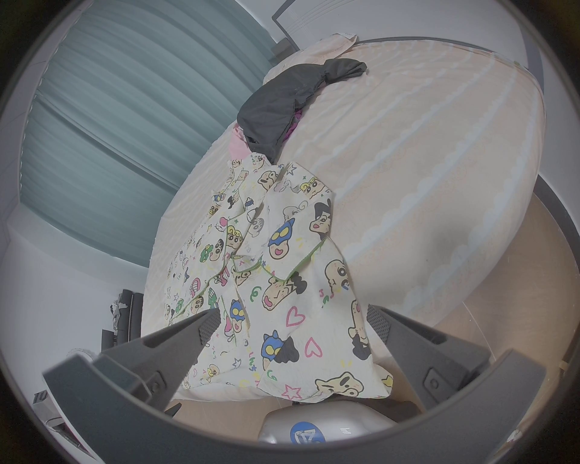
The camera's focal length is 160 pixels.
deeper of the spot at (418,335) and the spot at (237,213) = spot at (237,213)
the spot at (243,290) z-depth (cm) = 21.7
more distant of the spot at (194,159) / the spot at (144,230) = spot at (144,230)
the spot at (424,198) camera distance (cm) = 13.5
